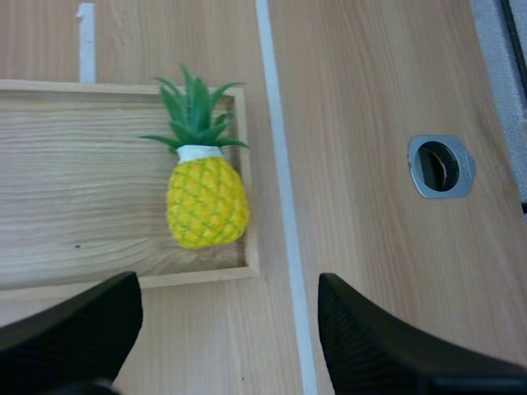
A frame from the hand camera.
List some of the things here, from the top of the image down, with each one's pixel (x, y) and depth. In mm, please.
wooden tray: [82, 204]; 243 mm
yellow toy pineapple: [207, 204]; 207 mm

